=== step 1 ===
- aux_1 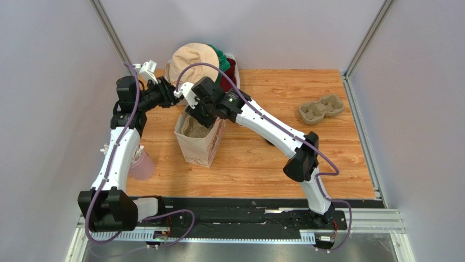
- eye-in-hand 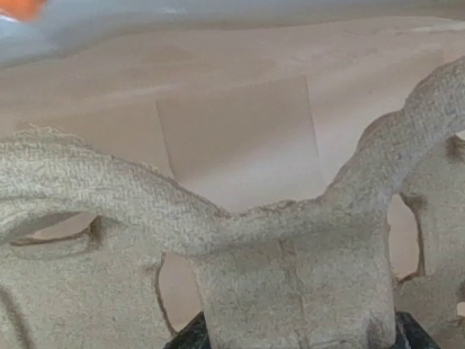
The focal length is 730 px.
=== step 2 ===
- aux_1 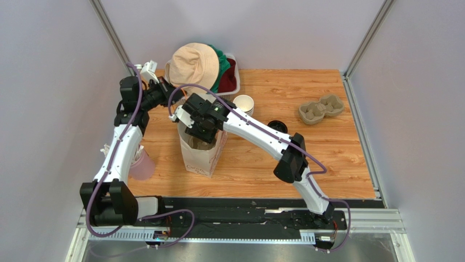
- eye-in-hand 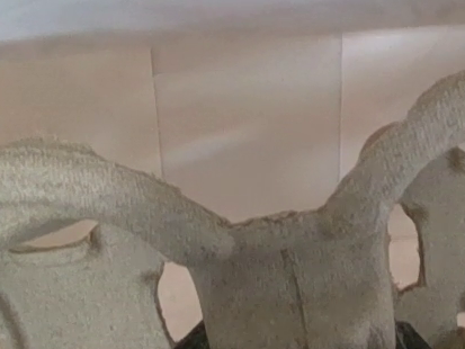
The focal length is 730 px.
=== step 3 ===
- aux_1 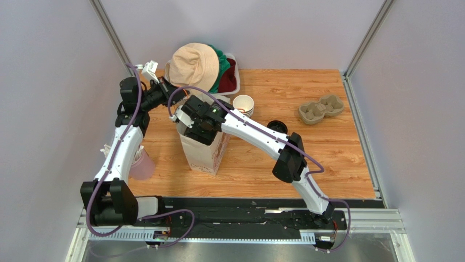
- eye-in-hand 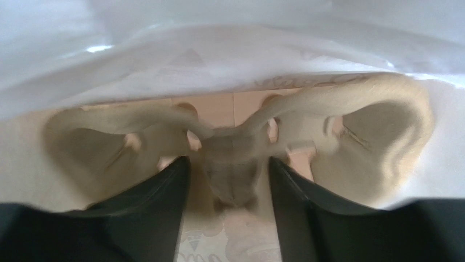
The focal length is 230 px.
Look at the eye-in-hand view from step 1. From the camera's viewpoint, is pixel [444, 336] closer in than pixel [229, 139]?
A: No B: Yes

B

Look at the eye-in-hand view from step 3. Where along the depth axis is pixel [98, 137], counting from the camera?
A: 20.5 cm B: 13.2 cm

B

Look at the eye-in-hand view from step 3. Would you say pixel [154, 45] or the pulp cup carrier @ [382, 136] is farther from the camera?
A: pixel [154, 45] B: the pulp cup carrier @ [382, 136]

A

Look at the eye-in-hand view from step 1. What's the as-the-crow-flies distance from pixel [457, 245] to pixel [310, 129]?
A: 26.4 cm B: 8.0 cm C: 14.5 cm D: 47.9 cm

C

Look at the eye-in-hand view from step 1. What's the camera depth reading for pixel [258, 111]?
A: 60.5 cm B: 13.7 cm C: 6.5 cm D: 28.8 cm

D

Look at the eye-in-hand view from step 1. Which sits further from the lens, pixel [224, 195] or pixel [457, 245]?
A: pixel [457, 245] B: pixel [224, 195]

B

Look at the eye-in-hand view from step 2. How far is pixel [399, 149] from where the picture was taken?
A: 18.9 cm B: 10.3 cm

B

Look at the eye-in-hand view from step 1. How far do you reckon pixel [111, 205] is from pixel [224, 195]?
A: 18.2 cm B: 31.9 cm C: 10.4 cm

A

